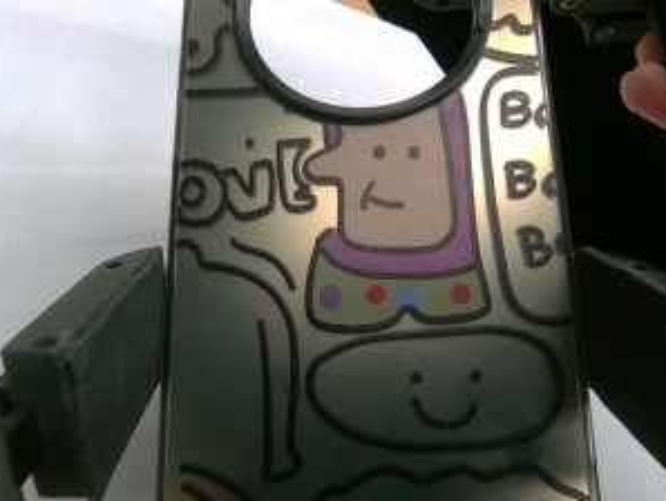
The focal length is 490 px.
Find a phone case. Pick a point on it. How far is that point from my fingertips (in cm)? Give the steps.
Where the fingertips would meet: pixel (358, 277), depth ≈ 11.2 cm
Phone case: pixel (376, 394), depth ≈ 8.5 cm
Forward = object depth - fingertip depth = 8.5 - 11.2 = -2.7 cm
Right of the fingertips ≈ 0.1 cm
Down from the fingertips ≈ 2.0 cm
Distance = √(forward² + right² + down²) = √((-2.7)² + 0.1² + 2.0²) = 3.4 cm
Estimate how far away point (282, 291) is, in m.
0.088
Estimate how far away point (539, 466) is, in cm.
8.2
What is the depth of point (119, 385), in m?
0.075
